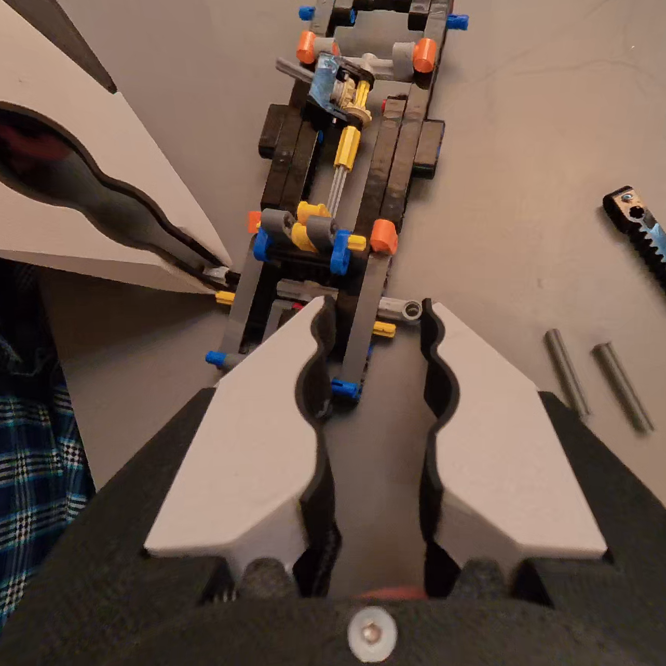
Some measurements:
Input: Is pixel x=418, y=430 set back farther from the camera than pixel x=323, y=397?
Output: yes
Input: Going by depth from the camera, is pixel x=98, y=285 the nearer one relative to pixel x=542, y=216?
Output: no
Input: I want to know how far pixel x=149, y=45 is from the camera. In centimeters, please. Number only.
Output: 22.6
Input: what depth is pixel x=48, y=390 at
In centimeters, please. Number only.
Output: 18.5
Input: Measure how far pixel x=323, y=397 and pixel x=149, y=45 are from each other. In centimeters, please. Number only.
Output: 21.7
Input: distance pixel x=649, y=156 and pixel x=98, y=285
In centimeters, please. Number only.
Output: 22.9
